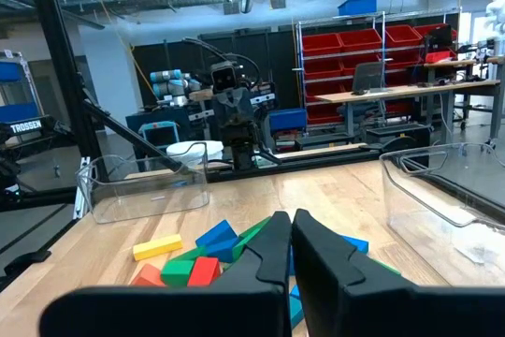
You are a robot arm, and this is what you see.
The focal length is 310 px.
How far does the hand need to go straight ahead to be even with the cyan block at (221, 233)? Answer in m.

About 0.317 m, forward only.

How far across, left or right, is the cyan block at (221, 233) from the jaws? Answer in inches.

3.2 in to the left, approximately.

